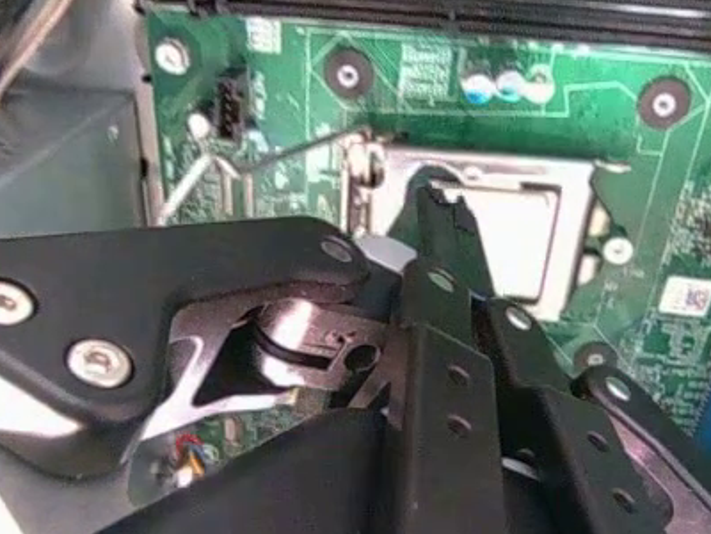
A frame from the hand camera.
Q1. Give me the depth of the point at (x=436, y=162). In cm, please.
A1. 17.3 centimetres.

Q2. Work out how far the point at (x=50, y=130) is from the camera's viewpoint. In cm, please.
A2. 16.5 centimetres.

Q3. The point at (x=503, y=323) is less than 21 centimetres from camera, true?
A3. Yes.

